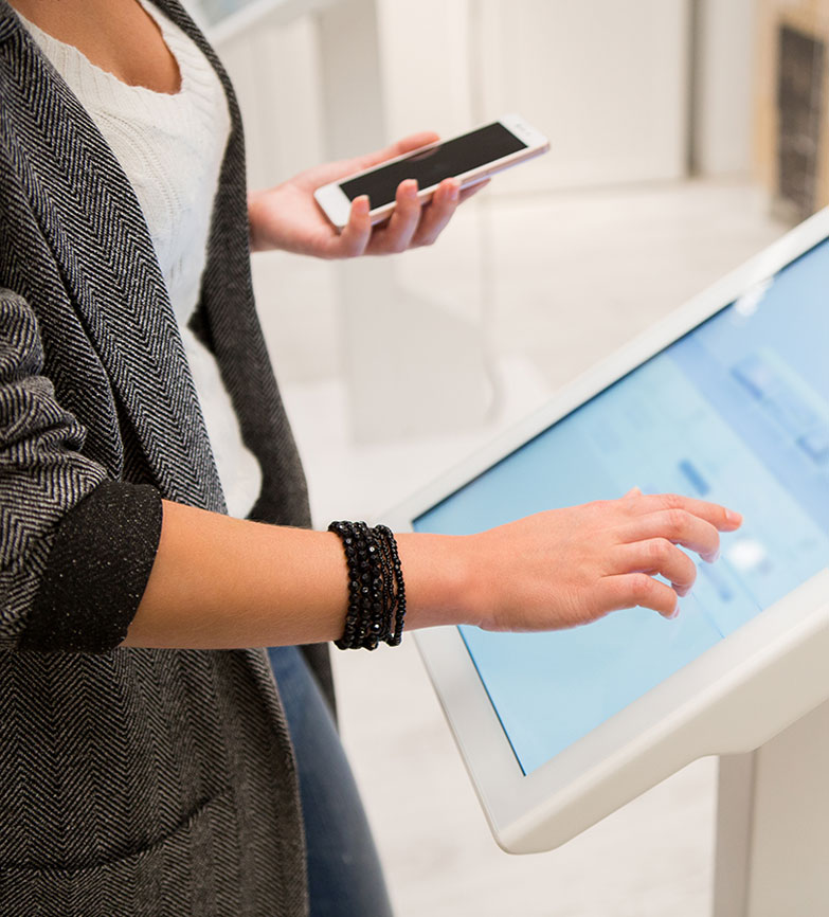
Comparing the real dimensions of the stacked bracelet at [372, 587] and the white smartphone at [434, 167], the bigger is the white smartphone.
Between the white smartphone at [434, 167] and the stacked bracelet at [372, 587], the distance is 14 in.
